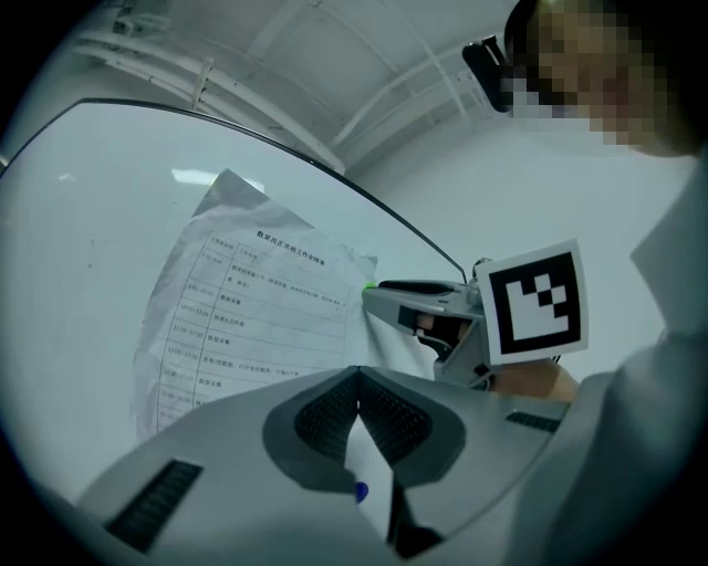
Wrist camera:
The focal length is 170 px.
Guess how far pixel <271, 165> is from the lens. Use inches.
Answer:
7.7 in
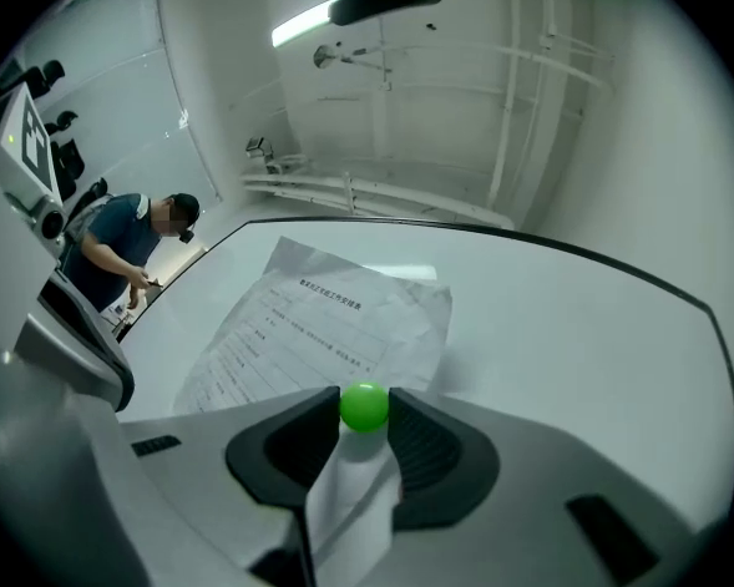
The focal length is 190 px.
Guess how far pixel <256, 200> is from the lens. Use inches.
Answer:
110.5 in
